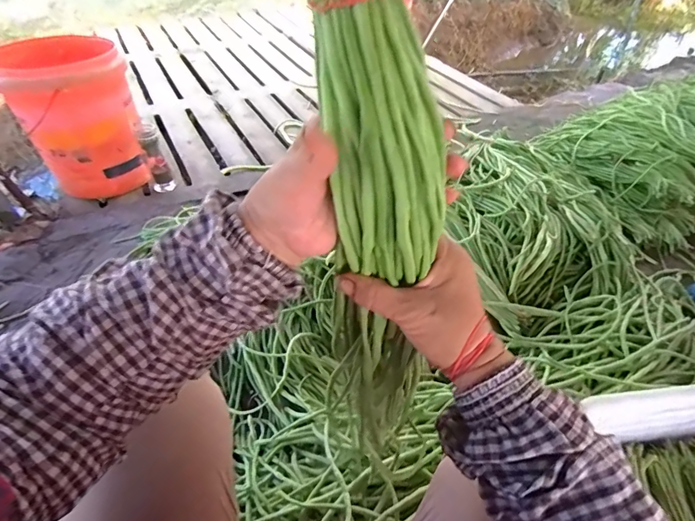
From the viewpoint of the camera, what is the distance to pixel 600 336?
0.755 m

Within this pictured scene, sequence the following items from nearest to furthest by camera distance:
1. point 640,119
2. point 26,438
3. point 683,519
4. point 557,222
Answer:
1. point 26,438
2. point 683,519
3. point 557,222
4. point 640,119

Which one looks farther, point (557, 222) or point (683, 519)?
point (557, 222)

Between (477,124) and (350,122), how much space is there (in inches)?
64.11

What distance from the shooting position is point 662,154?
3.715 feet

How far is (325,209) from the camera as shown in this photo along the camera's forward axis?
263mm

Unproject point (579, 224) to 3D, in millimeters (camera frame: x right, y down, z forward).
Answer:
(513, -79, 858)

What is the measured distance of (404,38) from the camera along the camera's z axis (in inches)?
7.53

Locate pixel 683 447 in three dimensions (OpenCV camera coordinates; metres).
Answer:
(0.567, 0.315, 0.641)

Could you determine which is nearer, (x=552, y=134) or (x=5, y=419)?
(x=5, y=419)

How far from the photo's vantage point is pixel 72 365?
10.17 inches

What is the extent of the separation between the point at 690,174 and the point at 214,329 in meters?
1.364

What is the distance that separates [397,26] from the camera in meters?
0.187

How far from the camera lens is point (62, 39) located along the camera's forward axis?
118.2 cm

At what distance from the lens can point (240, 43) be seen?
2393mm

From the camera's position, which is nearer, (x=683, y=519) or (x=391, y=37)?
(x=391, y=37)

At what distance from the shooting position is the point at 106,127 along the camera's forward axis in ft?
3.807

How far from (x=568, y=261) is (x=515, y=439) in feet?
2.372

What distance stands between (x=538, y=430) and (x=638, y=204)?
1200 mm

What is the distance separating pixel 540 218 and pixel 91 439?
83.8cm

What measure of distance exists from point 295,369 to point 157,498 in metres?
0.380

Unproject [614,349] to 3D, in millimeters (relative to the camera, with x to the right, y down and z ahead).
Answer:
(492, 163, 709)

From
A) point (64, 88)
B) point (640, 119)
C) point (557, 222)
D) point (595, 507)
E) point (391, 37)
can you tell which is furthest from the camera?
point (640, 119)
